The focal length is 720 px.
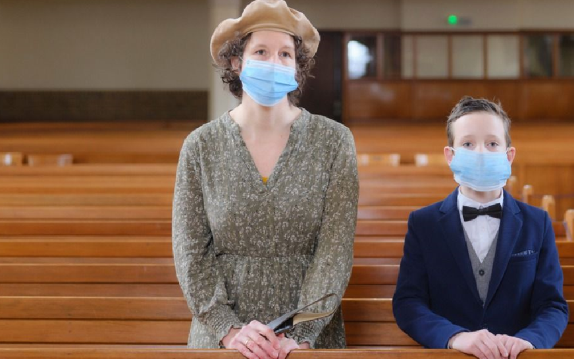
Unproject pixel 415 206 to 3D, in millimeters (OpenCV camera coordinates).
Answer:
(708, 149, 3978)

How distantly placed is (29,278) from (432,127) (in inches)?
352

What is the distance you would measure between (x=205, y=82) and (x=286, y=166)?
11.1 meters

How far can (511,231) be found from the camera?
179cm

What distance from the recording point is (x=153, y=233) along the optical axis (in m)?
3.56

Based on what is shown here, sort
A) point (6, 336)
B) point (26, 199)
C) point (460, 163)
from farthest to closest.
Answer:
point (26, 199) → point (6, 336) → point (460, 163)

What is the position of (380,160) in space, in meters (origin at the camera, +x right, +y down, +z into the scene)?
(0.98, -0.20, 7.54)

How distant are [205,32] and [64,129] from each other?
10.3 feet

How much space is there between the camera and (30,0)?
41.1 ft

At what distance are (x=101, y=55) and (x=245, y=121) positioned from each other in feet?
37.1

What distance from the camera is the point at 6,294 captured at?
9.20ft

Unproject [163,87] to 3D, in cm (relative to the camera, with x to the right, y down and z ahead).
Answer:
(-216, -161, 1264)

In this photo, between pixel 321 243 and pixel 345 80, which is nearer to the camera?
pixel 321 243

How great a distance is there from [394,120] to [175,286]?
9588 mm

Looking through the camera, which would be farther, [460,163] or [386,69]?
[386,69]

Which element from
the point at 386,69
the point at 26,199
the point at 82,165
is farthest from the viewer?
the point at 386,69

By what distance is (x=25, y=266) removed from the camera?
280 centimetres

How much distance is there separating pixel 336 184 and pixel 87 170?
4025 millimetres

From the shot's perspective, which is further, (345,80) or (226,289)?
(345,80)

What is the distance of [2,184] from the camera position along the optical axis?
182 inches

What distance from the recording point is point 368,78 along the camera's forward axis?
12.0m

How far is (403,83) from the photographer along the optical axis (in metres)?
12.0

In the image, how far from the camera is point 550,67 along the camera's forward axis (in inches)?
470
